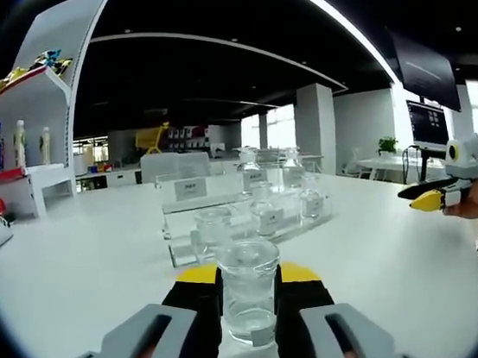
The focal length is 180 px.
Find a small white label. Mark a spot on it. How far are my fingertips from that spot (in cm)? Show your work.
Where the fingertips would meet: at (244, 245), depth ≈ 12.4 cm
Small white label: at (270, 219), depth ≈ 29.0 cm
Forward = object depth - fingertip depth = 29.0 - 12.4 = 16.6 cm
Right of the fingertips ≈ 3.9 cm
Down from the fingertips ≈ 2.2 cm
Straight-line distance = sqrt(forward^2 + right^2 + down^2) = sqrt(16.6^2 + 3.9^2 + 2.2^2) = 17.2 cm
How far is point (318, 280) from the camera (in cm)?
7.3
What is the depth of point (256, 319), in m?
0.092
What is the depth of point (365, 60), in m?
2.617
